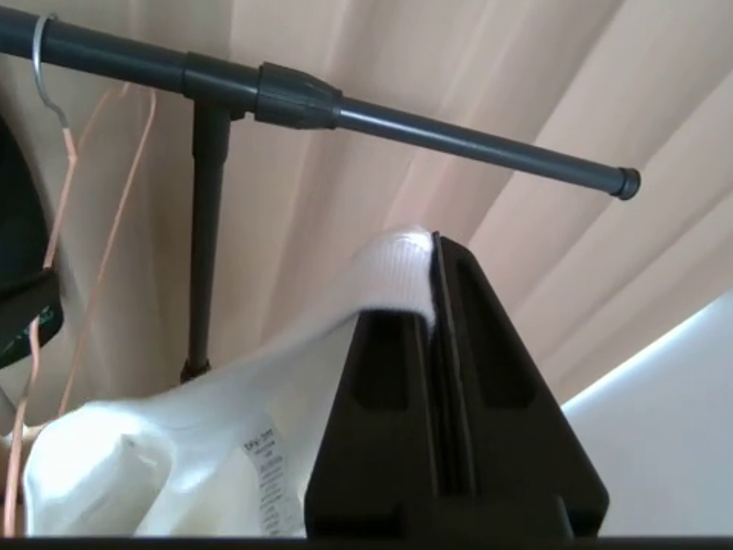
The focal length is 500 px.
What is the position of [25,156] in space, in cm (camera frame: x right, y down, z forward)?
(-38.8, -13.5, 57.2)

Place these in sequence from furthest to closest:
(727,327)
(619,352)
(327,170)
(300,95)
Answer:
(619,352) > (727,327) > (327,170) > (300,95)

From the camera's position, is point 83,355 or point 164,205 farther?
point 83,355

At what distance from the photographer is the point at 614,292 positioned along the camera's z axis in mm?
954

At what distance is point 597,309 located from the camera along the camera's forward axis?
39.34 inches

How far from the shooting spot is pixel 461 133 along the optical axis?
0.33 m

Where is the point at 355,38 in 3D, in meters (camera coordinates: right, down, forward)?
(-0.012, -0.257, 0.535)

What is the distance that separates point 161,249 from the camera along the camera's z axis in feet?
2.61

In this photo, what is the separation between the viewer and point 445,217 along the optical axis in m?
0.75

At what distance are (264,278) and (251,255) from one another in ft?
0.30

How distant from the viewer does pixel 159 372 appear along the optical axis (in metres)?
1.12

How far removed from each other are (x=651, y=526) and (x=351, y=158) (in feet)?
3.63

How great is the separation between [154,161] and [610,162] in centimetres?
61.6

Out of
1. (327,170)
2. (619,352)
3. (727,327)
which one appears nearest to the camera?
(327,170)

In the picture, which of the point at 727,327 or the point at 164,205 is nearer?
the point at 164,205

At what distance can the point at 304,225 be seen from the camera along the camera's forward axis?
30.34 inches

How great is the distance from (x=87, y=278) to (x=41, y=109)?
0.32 meters

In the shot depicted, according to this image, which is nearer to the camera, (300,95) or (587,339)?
(300,95)

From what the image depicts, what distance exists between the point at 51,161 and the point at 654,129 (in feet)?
2.50

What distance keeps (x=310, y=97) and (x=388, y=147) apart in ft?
1.18

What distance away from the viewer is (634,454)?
3.878 feet

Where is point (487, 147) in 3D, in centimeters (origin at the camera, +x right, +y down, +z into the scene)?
(8.5, -8.9, 34.1)

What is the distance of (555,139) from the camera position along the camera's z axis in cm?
63.5
